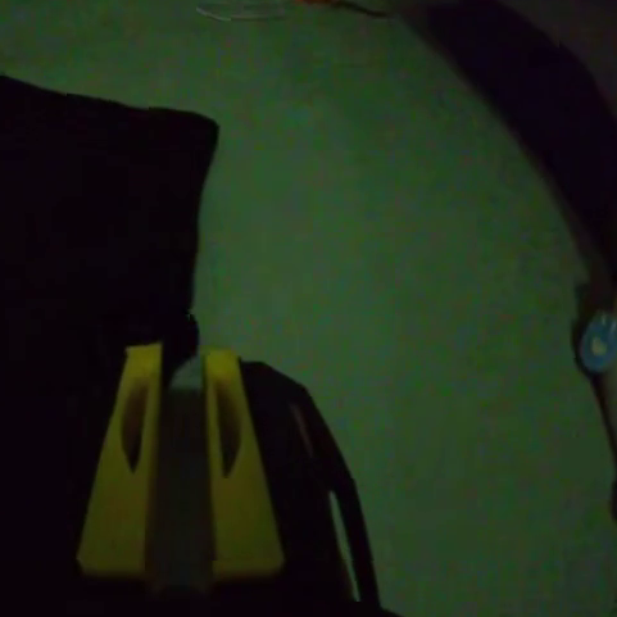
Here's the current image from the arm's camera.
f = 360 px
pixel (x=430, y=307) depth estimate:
40 cm
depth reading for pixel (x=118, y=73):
43 cm
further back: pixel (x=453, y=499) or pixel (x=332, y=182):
Pixel (x=332, y=182)
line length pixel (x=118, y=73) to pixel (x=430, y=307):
52 cm
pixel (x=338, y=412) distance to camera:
29 cm
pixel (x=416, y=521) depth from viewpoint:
30 cm
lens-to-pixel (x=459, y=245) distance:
49 cm
